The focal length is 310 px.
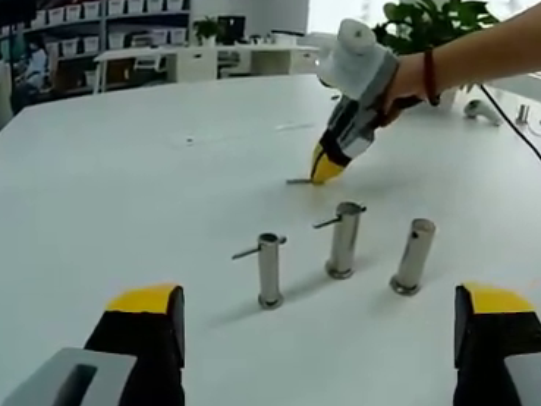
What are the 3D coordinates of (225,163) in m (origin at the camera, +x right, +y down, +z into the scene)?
(-0.067, -0.057, 0.449)

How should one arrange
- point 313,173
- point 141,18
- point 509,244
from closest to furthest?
point 509,244 < point 313,173 < point 141,18

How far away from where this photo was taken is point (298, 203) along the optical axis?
1.182 feet

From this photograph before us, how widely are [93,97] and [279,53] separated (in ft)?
9.359

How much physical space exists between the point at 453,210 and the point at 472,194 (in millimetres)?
66

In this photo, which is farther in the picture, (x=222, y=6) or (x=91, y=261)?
(x=222, y=6)

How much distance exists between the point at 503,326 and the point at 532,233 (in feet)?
1.071

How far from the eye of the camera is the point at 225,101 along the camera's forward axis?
0.773 m

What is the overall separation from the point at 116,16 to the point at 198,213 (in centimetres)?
512.8

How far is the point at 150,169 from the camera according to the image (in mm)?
425

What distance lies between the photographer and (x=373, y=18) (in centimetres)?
281.0

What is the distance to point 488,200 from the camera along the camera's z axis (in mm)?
353

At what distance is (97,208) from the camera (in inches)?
13.10

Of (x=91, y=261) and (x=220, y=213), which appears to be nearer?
(x=91, y=261)

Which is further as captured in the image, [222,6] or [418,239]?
[222,6]

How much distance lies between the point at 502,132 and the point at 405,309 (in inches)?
28.18

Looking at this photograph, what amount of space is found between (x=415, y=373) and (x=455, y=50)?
0.281 m

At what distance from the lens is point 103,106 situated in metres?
0.748

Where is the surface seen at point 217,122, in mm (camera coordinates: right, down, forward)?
(-111, -163, 618)

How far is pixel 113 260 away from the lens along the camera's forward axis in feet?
0.865

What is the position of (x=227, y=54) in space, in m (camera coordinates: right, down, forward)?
(-0.679, -2.143, 4.172)

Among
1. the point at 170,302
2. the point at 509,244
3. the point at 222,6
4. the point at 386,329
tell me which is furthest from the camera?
the point at 222,6

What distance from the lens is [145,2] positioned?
3924 mm
